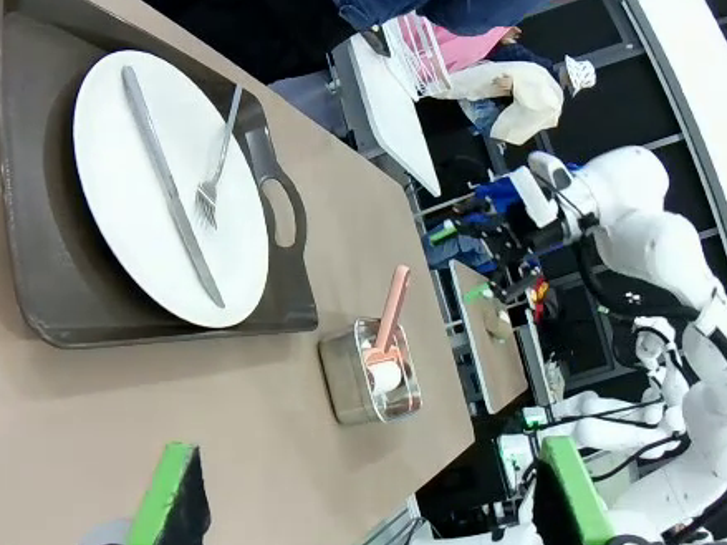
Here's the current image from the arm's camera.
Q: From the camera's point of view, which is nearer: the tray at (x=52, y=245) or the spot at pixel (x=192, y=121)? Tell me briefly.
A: Going with the tray at (x=52, y=245).
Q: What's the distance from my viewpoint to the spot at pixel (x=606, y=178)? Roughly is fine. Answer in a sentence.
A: It's about 0.77 meters away.
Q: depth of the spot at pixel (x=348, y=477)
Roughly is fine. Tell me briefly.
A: Maybe 0.66 meters.
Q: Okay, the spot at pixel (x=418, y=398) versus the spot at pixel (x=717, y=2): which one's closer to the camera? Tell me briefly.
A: The spot at pixel (x=418, y=398), I think.
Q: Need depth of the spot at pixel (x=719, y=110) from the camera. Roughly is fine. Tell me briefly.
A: Depth: 4.15 meters.
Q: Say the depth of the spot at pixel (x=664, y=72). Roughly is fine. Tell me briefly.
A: Roughly 4.44 meters from the viewpoint.
